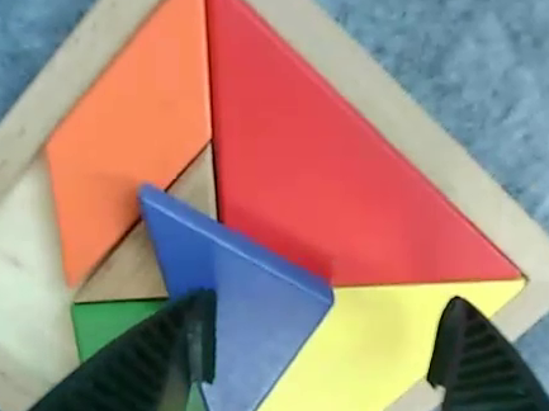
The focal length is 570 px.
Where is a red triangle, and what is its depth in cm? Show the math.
Pixel: (315, 185)
Edges: (253, 237), (365, 122)
Size in pixels = sqrt((365 - 253)^2 + (237 - 122)^2) = 161 px
Real size ≈ 3.4 cm
Distance from the camera = focal length * real size / size in pixels = 570 * 3.4 / 161 = 12.0 cm
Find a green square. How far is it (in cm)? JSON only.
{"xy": [100, 322], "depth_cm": 13.1}
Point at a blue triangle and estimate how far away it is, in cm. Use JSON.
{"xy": [271, 301], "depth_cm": 12.0}
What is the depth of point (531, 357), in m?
0.145
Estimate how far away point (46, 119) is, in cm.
11.9
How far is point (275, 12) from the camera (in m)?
0.113
